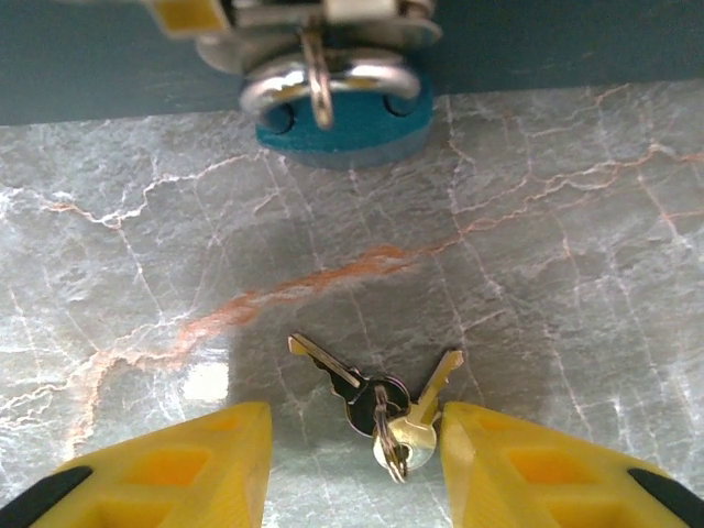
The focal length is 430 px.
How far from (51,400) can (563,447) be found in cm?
11.2

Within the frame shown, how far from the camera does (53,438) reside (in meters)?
0.103

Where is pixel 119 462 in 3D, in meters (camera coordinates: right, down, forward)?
(-0.037, 0.032, 0.067)

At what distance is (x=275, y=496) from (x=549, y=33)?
0.107m

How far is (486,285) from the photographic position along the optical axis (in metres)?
0.086

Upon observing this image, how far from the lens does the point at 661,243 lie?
0.081m

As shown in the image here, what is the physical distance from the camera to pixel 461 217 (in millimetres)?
84

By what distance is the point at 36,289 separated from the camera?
0.096m

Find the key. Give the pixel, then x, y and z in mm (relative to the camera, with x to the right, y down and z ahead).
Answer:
(380, 409), at (5, 32, 92)

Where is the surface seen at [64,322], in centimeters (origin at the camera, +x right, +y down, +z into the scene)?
(-6.6, 1.4, 9.7)

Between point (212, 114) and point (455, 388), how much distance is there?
0.247 ft

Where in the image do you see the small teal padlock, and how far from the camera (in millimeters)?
(343, 116), 57 millimeters

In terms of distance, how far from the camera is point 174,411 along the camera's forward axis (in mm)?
99

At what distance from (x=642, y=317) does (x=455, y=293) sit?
3.7cm

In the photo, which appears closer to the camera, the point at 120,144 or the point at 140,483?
the point at 140,483

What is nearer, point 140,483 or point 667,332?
point 140,483

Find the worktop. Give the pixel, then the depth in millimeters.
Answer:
(132, 275), 93 millimeters

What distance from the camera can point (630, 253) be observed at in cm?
8.2

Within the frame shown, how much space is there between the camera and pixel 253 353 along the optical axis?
0.094 metres
